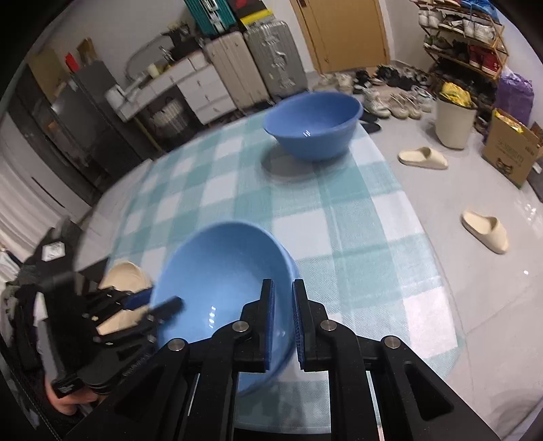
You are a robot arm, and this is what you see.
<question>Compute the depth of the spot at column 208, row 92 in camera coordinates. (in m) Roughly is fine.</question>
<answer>1.3 m</answer>
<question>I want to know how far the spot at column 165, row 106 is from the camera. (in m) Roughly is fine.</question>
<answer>1.3 m</answer>
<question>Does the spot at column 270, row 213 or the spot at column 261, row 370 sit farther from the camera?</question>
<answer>the spot at column 270, row 213</answer>
